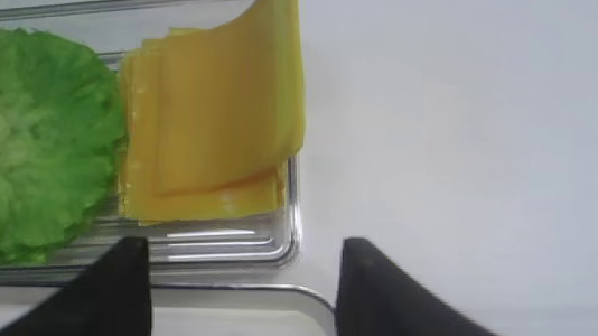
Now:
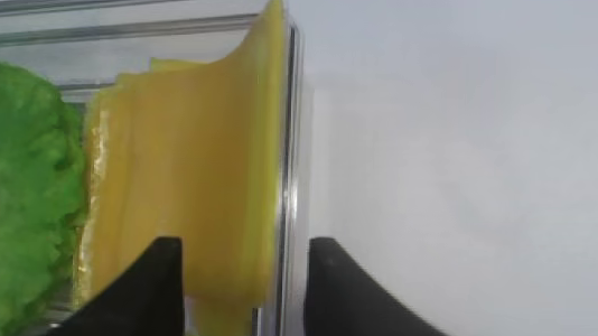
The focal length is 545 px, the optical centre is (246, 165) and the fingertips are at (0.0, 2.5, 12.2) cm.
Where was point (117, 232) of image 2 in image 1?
[156, 154]
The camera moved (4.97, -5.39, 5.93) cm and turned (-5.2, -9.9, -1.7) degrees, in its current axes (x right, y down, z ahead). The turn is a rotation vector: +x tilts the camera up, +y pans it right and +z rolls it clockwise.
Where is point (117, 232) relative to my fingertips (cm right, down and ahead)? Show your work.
In image 1: (156, 154)
Lens distortion: small
Without the rotation = (156, 154) rotated by (5.2, 9.9, 1.7) degrees = (252, 103)
Shift in x = 252 - 117 = 135 px
Pixels from centre = 252 - 246 = 6 px
Depth = (focal length * move right - pixels from centre * move ahead) / shift = (545 * 4.97 - 6 * 5.93) / 135 = (2708.65 - 35.58) / 135 = 2673.07 / 135 = 19.8 cm
Right of the camera = (x - centre x) * depth / focal length = (117 - 246) * 19.8 / 545 = -4.7 cm
Down from the camera = (y - centre y) * depth / focal length = (232 - 165) * 19.8 / 545 = 2.4 cm
From the fingertips = (right, down, depth) - fingertips = (-4.7, 2.4, 19.8) - (0.0, 2.5, 12.2) = (-4.7, -0.1, 7.6) cm
Between the fingers? no
